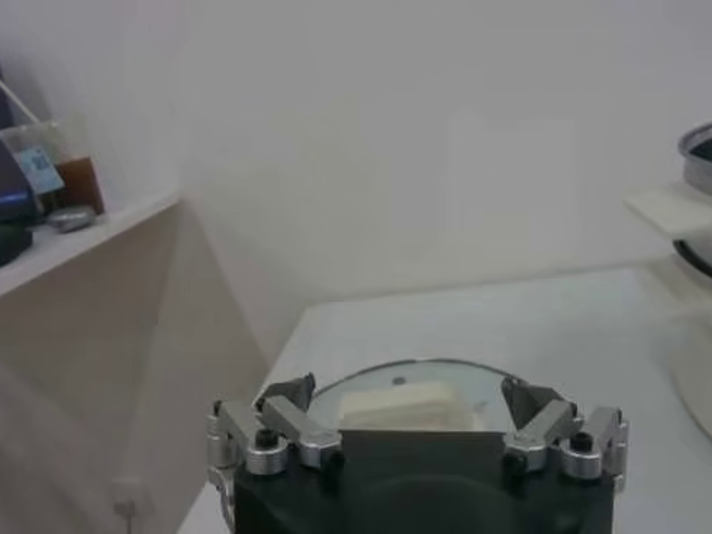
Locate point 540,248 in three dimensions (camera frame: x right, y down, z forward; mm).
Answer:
(250, -24, 627)

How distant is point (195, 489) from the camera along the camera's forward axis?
93.7 centimetres

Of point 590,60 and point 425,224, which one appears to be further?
point 425,224

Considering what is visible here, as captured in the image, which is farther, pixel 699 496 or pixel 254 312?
pixel 254 312

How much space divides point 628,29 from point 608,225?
0.232 meters

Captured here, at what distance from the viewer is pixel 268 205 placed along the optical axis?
0.686 meters

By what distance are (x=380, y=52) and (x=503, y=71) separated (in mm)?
152

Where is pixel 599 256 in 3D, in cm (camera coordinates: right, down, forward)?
(32.8, -1.5, 61.4)

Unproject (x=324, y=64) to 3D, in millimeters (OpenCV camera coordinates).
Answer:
(-39, -253, 603)

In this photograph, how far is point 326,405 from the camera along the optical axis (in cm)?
47.9

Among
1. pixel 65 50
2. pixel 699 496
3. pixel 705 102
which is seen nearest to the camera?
pixel 699 496

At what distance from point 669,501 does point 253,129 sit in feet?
1.969

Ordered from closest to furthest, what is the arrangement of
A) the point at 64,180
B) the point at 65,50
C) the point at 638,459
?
the point at 638,459 < the point at 64,180 < the point at 65,50

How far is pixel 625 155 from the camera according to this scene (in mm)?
566

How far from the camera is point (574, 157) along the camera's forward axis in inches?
22.79

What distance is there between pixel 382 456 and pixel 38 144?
612mm

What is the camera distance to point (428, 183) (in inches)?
24.72

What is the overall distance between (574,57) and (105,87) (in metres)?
0.613

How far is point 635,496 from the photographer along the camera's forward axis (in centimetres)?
31.0

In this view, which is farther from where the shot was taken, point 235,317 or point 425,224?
point 235,317

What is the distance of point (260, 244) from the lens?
712 mm

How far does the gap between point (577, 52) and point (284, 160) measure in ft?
1.280

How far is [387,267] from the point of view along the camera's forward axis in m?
0.681
